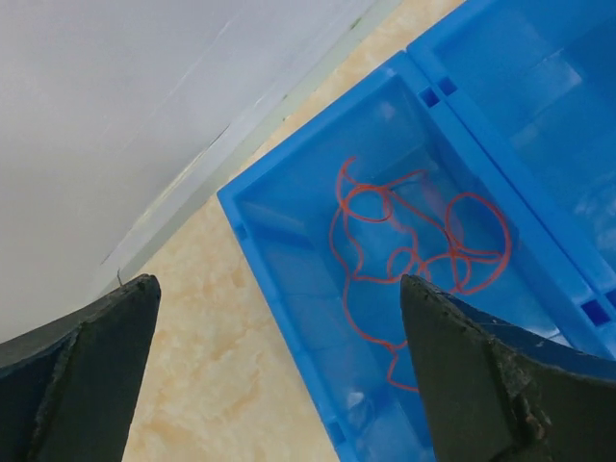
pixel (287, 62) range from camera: 40.5 centimetres
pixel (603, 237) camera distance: 28.9 centimetres
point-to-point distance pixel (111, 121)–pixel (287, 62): 17.6 centimetres
